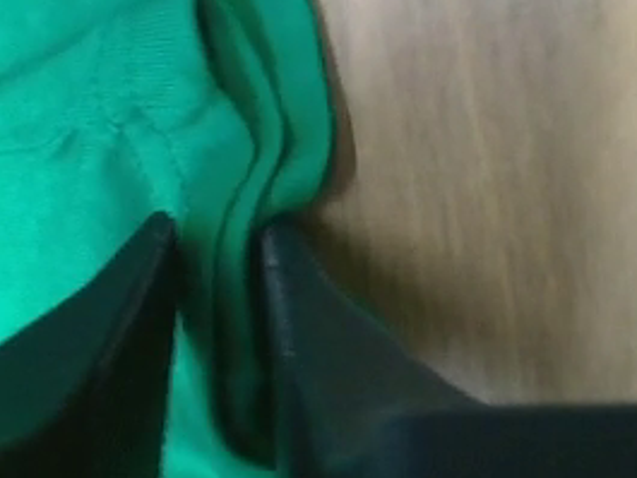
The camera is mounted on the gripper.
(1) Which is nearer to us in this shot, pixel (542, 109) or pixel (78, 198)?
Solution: pixel (542, 109)
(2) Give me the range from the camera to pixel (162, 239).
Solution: 0.131 meters
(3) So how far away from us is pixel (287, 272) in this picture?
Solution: 0.118 meters
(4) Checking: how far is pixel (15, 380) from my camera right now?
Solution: 0.083 meters
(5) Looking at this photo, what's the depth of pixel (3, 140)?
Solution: 0.164 meters
